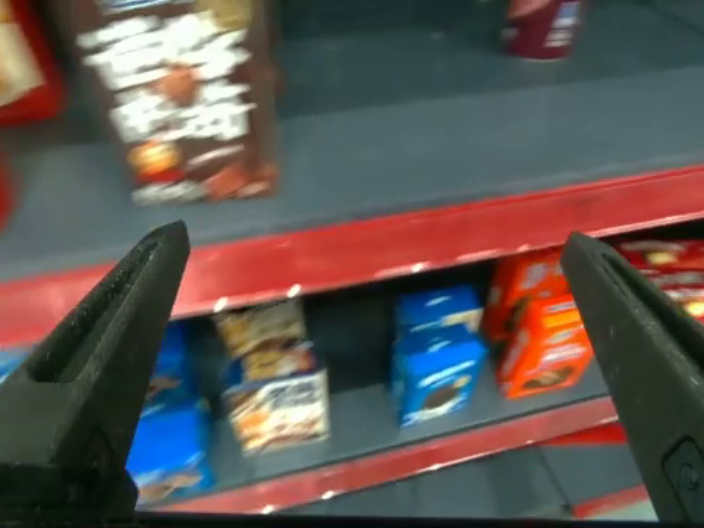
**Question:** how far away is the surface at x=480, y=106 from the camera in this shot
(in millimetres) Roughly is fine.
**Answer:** 384

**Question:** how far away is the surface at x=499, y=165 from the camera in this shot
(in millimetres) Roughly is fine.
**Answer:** 329

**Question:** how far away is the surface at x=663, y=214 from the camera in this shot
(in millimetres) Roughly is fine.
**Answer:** 342

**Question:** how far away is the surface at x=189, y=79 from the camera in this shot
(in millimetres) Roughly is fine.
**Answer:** 243

